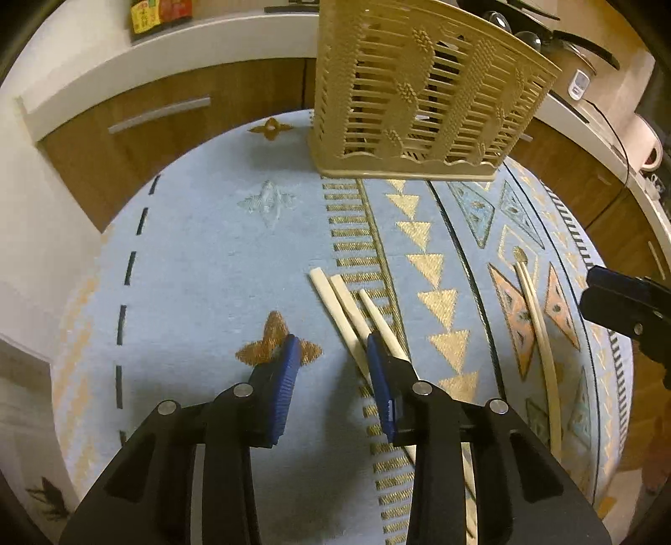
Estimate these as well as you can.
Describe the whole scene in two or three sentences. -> A round table with a light blue surface, decorated with gold, orange and teal patterns, stands in what looks like a kitchen. A tan slotted plastic basket and several thin wooden sticks are on it, with black robot gripper parts in the foreground. Behind it is a curved counter with wooden drawers, holding a pan and other kitchen items.
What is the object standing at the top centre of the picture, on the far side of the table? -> A tan slotted plastic basket
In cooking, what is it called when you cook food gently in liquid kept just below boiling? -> Simmering
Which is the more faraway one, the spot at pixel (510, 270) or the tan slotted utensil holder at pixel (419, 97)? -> The spot at pixel (510, 270).
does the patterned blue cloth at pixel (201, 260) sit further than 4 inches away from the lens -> Yes.
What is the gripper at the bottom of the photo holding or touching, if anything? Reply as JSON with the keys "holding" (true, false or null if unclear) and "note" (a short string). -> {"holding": false, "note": "The jaws are open with nothing gripped between them; some thin wooden sticks lie by the right jaw, and it is unclear whether it touches them."}
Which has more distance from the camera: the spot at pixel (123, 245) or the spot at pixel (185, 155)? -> The spot at pixel (185, 155).
